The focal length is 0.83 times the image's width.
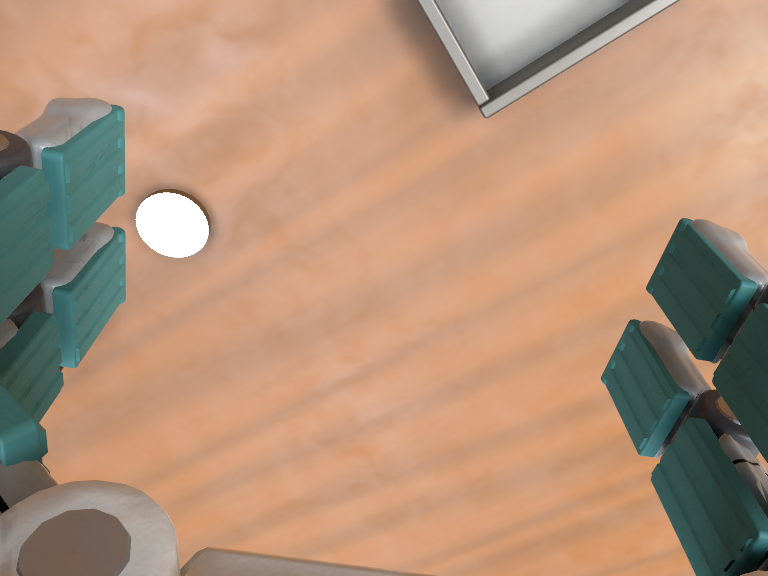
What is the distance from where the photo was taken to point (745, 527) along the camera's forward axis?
109 mm

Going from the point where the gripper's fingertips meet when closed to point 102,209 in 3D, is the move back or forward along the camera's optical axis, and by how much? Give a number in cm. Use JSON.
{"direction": "back", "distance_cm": 2.2}

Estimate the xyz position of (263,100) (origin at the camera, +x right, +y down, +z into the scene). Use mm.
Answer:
(-68, -105, 362)

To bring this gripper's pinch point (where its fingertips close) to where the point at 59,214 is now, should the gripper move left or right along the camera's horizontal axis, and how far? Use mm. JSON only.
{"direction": "left", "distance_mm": 59}

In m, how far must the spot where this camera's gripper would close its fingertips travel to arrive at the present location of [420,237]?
0.26

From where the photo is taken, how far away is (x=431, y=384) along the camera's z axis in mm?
469

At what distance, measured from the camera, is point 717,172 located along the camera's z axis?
1.264ft

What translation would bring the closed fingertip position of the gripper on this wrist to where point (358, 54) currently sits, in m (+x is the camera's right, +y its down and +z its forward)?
(-0.016, -0.120, 0.200)

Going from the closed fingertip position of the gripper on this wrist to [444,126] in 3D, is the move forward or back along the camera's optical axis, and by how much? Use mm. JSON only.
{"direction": "forward", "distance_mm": 221}

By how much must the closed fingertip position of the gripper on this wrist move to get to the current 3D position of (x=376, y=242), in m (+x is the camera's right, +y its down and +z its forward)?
(-0.007, -0.022, 0.260)

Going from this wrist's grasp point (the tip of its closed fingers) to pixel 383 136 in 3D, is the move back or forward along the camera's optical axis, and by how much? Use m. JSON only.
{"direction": "forward", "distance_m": 0.224}

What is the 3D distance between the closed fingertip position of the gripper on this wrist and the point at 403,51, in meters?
0.23

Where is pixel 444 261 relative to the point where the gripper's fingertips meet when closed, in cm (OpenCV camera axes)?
(3.7, -1.0, 26.7)

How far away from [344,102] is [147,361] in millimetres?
234

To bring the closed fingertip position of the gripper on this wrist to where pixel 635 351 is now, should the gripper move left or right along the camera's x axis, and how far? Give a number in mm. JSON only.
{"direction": "right", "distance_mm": 57}

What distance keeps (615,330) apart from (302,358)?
0.22 m

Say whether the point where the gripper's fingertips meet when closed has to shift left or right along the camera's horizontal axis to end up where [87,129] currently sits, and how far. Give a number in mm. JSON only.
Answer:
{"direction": "left", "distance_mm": 56}

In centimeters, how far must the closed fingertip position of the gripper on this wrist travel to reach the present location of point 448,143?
24.2

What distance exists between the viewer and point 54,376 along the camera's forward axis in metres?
0.12

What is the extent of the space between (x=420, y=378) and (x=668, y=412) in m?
0.33
